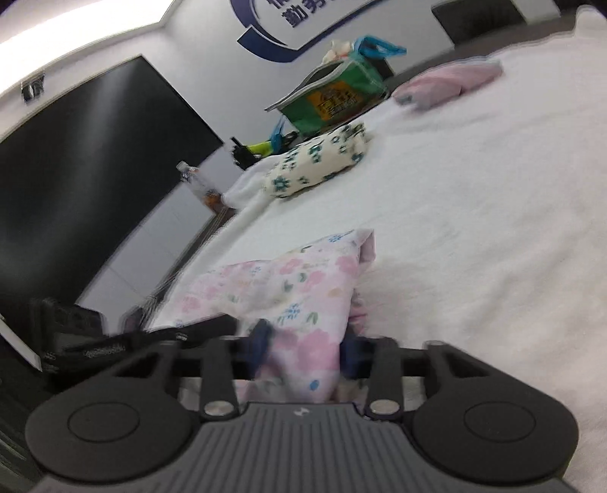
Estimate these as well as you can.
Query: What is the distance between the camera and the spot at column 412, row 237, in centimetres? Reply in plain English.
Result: From where the picture was taken, the spot at column 412, row 237 is about 20.2cm away.
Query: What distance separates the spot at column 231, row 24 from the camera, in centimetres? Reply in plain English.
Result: From where the picture was taken, the spot at column 231, row 24 is about 200.0cm away.
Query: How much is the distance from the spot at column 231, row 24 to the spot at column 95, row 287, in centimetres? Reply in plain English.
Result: The 3D distance between the spot at column 231, row 24 and the spot at column 95, row 287 comes to 262.2cm.
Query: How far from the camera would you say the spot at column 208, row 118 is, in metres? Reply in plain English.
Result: Seen from the camera, the spot at column 208, row 118 lies at a depth of 2.424m.
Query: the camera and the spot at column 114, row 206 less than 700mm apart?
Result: no
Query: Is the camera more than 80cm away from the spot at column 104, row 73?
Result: yes
